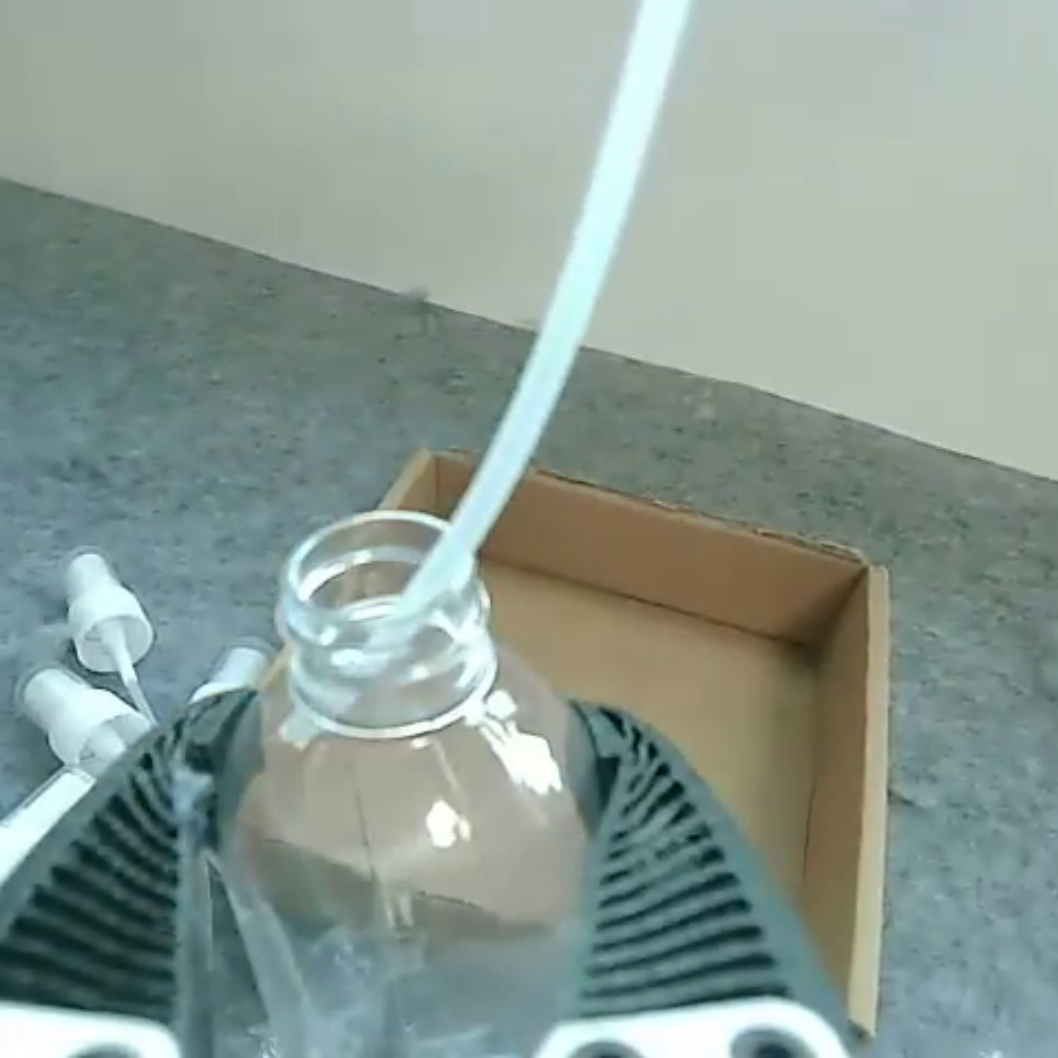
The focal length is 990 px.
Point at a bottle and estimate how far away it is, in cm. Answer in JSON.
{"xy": [407, 794], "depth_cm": 9.7}
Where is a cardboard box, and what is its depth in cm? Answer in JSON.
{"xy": [736, 637], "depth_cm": 33.6}
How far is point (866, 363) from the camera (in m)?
0.434
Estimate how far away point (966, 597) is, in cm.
36.3
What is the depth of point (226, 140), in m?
0.520
